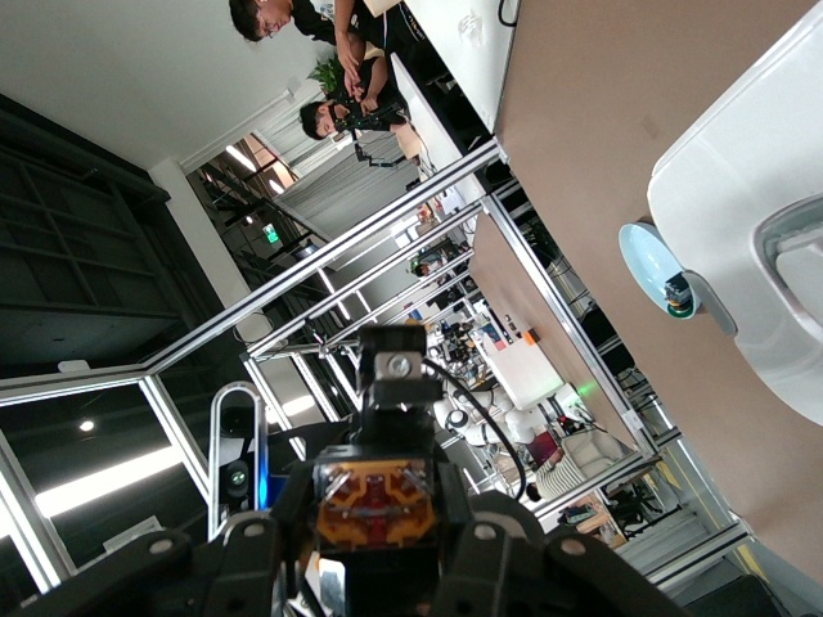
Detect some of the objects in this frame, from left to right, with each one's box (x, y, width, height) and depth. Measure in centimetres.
- aluminum frame: [0, 431, 77, 163], 85.6 cm
- aluminum frame: [0, 365, 147, 42], 104.8 cm
- aluminum frame: [139, 375, 72, 128], 137.3 cm
- aluminum frame: [148, 139, 352, 234], 131.7 cm
- light blue bowl: [619, 222, 81, 97], 82.5 cm
- aluminum frame: [644, 522, 110, 69], 132.0 cm

